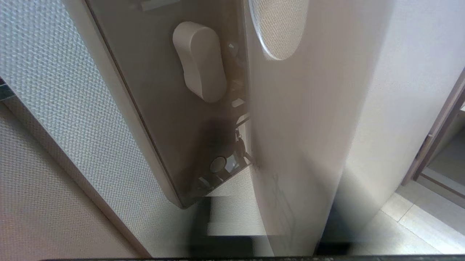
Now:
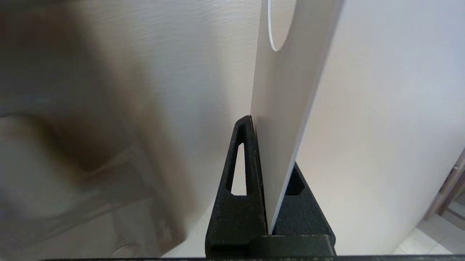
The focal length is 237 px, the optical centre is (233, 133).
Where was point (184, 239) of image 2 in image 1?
[233, 177]
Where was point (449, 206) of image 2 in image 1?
[423, 171]
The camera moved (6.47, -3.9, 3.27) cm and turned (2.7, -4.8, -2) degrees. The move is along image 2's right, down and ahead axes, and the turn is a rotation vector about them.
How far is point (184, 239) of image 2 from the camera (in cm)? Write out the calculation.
In image 1: (233, 177)
Lens distortion: small
With the camera's turn undone = (233, 177) rotated by (-2.7, 4.8, 2) degrees = (251, 189)
Shift in x = 251 − 184 = 67 px
Pixels from centre = 251 − 233 = 18 px
Depth = (focal length × move right − pixels from centre × move ahead) ÷ shift = (237 × 6.47 − 18 × 3.27) ÷ 67 = (1533.39 − 58.86) ÷ 67 = 1474.53 ÷ 67 = 22.0 cm
